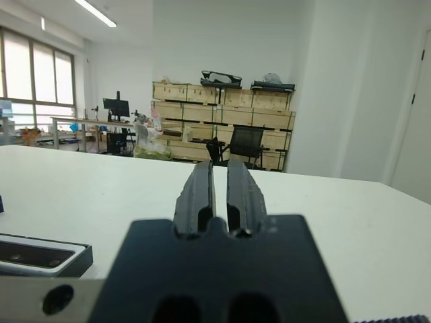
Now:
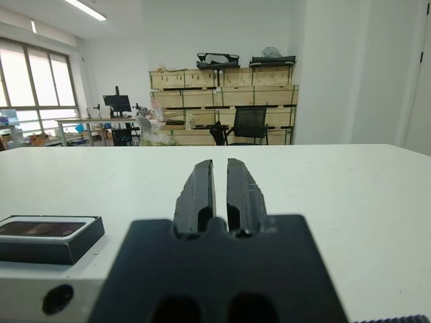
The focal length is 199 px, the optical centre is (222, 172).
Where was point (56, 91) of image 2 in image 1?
[56, 89]
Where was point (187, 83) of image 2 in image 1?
[189, 97]
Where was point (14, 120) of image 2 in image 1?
[8, 111]
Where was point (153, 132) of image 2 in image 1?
[149, 140]
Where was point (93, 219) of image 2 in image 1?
[83, 248]
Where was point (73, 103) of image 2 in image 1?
[71, 102]
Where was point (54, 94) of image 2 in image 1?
[53, 91]
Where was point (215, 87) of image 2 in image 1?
[216, 104]
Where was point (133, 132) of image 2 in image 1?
[128, 137]
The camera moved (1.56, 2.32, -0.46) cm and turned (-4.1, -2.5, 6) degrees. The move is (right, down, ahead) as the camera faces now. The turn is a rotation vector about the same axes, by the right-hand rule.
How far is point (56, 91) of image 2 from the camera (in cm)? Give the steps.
In image 1: (56, 89)
Lens distortion: small
Corrected for the turn = (56, 89) rotated by (4.1, 2.5, -6) degrees = (57, 93)
Disparity in y = 93 - 91 = 2 px, too small to triangulate
Depth: about 429.7 cm
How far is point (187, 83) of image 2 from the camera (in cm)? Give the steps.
In image 1: (189, 97)
Lens distortion: small
Corrected for the turn = (189, 97) rotated by (4.1, 2.5, -6) degrees = (188, 84)
Disparity in x = 188 - 187 = 1 px, too small to triangulate
Depth: about 295.2 cm
